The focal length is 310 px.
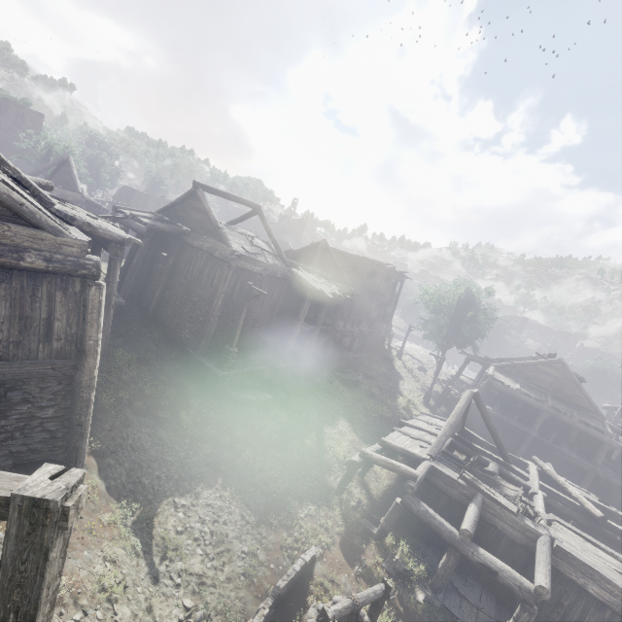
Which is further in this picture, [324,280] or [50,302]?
[324,280]

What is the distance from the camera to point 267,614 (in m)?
7.77

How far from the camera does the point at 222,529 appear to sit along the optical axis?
9.91m

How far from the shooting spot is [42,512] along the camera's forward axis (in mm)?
2033

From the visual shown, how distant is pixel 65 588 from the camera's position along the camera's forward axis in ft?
18.8

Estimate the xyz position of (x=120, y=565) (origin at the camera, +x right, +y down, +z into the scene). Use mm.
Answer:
(-4456, 5960, 7293)

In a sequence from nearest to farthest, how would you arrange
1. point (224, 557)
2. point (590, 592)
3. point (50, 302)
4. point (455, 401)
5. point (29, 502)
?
point (29, 502), point (50, 302), point (224, 557), point (590, 592), point (455, 401)

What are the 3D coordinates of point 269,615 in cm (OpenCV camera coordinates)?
(-107, 792, 809)

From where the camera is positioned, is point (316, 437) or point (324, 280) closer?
point (316, 437)

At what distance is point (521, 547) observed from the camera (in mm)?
11625

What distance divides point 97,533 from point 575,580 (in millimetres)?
15055

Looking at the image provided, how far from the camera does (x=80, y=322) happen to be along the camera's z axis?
736 cm

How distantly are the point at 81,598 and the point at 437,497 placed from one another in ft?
41.7

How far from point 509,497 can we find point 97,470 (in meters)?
16.2

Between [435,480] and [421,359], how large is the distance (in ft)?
122

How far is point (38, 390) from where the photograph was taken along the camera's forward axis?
23.7 ft

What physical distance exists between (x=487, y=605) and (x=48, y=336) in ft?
53.9

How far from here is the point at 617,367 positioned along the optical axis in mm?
59969

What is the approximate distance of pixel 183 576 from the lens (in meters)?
8.33

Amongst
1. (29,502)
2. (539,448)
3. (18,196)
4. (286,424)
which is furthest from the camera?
(539,448)

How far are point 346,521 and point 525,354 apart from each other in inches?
2899

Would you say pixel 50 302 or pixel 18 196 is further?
pixel 50 302

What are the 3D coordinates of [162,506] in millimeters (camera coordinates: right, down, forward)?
(-4650, 6144, 9758)
